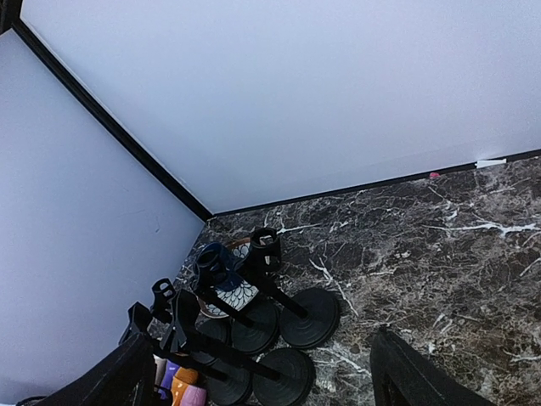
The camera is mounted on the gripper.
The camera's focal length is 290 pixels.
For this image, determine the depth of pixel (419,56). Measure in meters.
Approximately 0.375m.
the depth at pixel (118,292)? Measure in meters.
Approximately 0.727m.
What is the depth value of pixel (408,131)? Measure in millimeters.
Approximately 487mm.
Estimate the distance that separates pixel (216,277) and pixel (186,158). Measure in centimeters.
Approximately 46.9cm.
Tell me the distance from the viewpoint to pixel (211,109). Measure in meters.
Approximately 0.626m.
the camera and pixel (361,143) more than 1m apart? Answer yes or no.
No.
